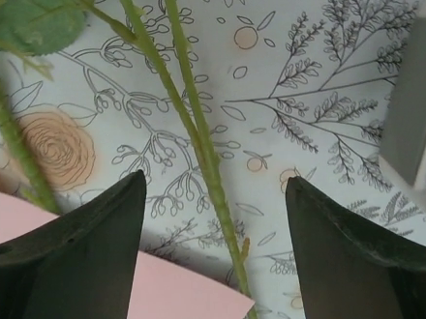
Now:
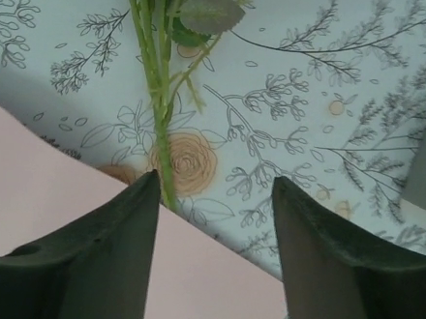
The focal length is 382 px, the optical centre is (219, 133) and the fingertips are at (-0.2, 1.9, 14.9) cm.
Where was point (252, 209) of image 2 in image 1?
[160, 194]
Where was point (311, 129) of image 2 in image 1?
[213, 76]
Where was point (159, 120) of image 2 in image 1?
out of view
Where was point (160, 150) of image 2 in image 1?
[10, 139]
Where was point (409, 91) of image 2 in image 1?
out of view
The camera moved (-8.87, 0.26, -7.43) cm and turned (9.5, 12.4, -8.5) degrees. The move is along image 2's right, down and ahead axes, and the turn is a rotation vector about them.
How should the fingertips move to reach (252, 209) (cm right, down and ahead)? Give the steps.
Same point in image 1: (160, 194)
Lens distortion: small
Without the rotation = (160, 194) rotated by (-9.5, -12.4, 8.5) degrees = (52, 250)
Disparity in x = 52 - 252 = -200 px
Pixels from centre = 52 - 219 = -167 px
Depth = (focal length * move right - pixels from centre * move ahead) / disparity = (382 * (-8.87) - (-167) * (-7.43)) / (-200) = (-3388.34 - 1240.81) / (-200) = -4629.15 / (-200) = 23.1 cm
Right of the camera = (x - centre x) * depth / focal length = (252 - 219) * 23.1 / 382 = 2.0 cm
Down from the camera = (y - centre y) * depth / focal length = (209 - 133) * 23.1 / 382 = 4.6 cm
Offset = (right, down, depth) - fingertips = (2.0, 4.6, 23.1) - (-0.2, 1.9, 14.9) = (2.2, 2.7, 8.2) cm
Is that point where the fingertips would close? no
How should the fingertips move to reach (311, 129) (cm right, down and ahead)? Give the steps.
Same point in image 1: (213, 76)
Lens distortion: small
Without the rotation = (213, 76) rotated by (-9.5, -12.4, 8.5) degrees = (133, 133)
Disparity in x = 133 - 311 = -178 px
Pixels from centre = 133 - 219 = -86 px
Depth = (focal length * move right - pixels from centre * move ahead) / disparity = (382 * (-8.87) - (-86) * (-7.43)) / (-178) = (-3388.34 - 638.98) / (-178) = -4027.32 / (-178) = 22.6 cm
Right of the camera = (x - centre x) * depth / focal length = (311 - 219) * 22.6 / 382 = 5.4 cm
Down from the camera = (y - centre y) * depth / focal length = (129 - 133) * 22.6 / 382 = -0.2 cm
Offset = (right, down, depth) - fingertips = (5.4, -0.2, 22.6) - (-0.2, 1.9, 14.9) = (5.6, -2.1, 7.7) cm
Is that point where the fingertips would close? no
